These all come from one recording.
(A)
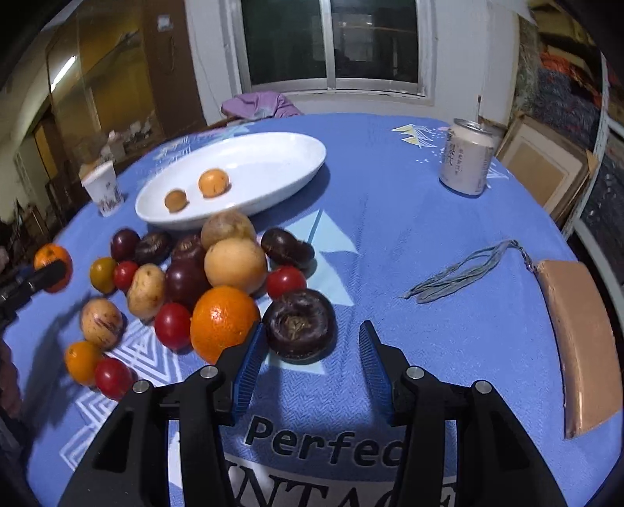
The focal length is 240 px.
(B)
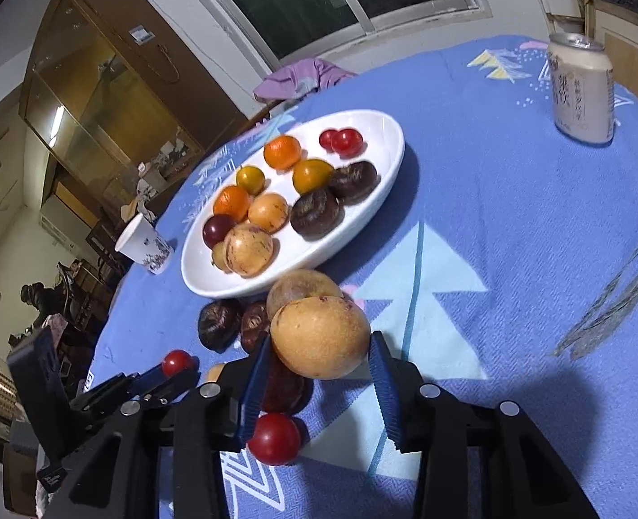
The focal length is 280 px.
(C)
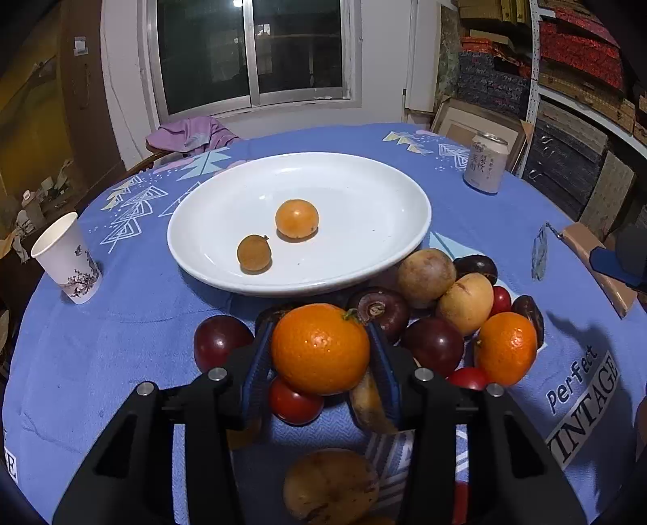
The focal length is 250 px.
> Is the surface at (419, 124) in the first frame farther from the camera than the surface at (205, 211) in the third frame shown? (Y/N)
Y.
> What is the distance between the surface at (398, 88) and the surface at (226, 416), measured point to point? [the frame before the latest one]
432 mm.
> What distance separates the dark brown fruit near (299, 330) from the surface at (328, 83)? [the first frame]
1497 mm.
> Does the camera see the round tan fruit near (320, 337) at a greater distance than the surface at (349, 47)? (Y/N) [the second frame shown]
N.
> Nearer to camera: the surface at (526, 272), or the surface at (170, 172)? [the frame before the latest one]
The surface at (526, 272).
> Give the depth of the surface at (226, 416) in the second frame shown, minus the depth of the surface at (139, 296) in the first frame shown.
-79 mm.
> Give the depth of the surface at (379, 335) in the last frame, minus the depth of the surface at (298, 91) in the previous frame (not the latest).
-862 mm.
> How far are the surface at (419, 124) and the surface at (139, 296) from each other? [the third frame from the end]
595 mm.
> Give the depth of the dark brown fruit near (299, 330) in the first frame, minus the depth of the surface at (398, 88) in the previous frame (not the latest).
-218 mm.
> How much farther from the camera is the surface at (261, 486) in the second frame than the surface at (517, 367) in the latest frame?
28 mm.
